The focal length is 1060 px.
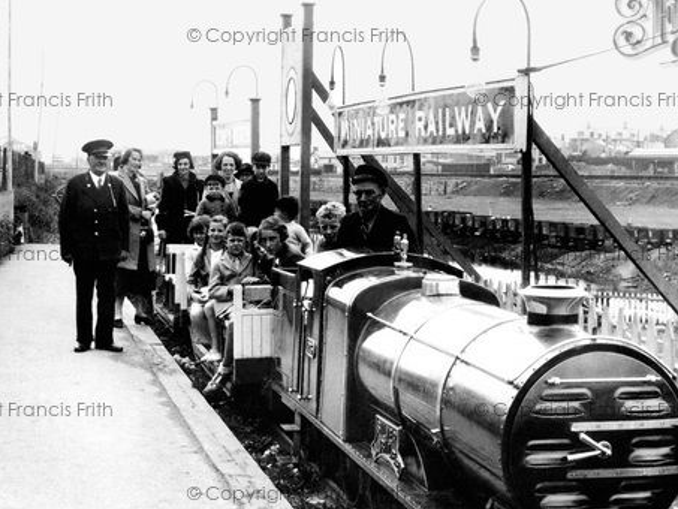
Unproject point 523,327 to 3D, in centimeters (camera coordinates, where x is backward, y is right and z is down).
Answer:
(-488, 84, 33)

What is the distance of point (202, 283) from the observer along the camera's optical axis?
427 inches

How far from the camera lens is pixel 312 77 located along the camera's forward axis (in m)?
11.0

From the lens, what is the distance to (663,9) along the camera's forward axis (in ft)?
52.4

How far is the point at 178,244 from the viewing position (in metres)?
13.4

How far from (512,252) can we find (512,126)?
3329 centimetres

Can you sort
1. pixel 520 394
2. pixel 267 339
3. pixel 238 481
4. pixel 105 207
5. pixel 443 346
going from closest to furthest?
pixel 520 394, pixel 443 346, pixel 238 481, pixel 267 339, pixel 105 207

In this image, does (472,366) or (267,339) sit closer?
(472,366)

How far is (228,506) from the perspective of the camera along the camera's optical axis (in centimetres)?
632

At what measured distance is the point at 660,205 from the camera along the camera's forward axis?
152 feet

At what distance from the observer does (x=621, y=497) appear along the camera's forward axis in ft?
14.8

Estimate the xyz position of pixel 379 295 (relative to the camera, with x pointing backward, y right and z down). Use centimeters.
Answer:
(-640, 24, 25)

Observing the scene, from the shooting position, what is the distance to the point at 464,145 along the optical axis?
7480mm

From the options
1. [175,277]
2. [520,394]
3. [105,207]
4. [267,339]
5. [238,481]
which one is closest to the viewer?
[520,394]

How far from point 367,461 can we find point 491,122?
2469mm

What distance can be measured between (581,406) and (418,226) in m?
4.78

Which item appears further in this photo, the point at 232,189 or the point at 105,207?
the point at 232,189

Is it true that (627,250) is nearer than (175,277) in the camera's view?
Yes

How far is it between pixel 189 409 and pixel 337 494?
1.86 m

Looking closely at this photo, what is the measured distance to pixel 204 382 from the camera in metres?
11.3

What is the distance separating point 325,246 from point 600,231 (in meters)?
28.5

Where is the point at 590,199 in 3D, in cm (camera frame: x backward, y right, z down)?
(-708, 167, -36)

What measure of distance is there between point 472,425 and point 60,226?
6980 mm
